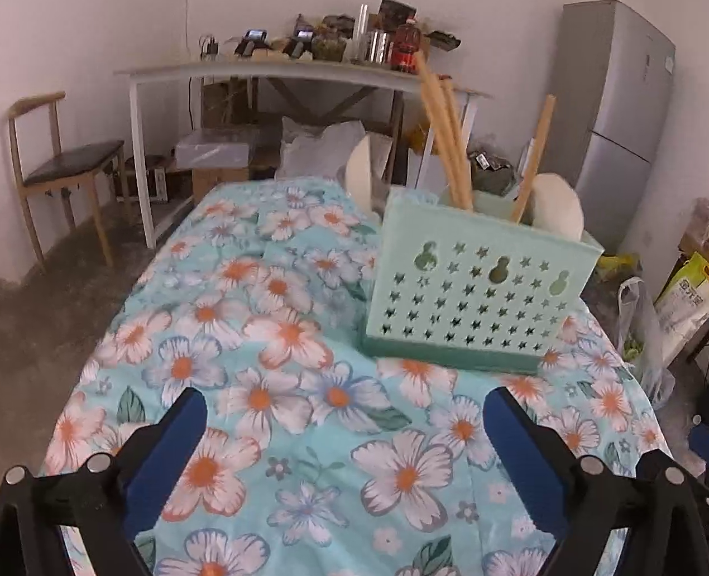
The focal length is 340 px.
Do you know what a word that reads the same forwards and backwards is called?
A palindrome
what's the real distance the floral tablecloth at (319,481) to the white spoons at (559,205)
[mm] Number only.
260
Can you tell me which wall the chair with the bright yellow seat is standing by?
The chair's seat is dark rather than bright yellow, and it stands by the wall on the left.
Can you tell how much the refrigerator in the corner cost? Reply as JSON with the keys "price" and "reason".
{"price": null, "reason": "I can't tell what the refrigerator cost from a photo."}
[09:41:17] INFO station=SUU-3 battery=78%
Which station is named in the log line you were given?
SUU-3
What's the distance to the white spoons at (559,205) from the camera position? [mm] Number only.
224
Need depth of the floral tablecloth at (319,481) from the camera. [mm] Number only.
192
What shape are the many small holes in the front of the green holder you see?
Star-shaped
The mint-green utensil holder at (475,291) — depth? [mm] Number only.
254
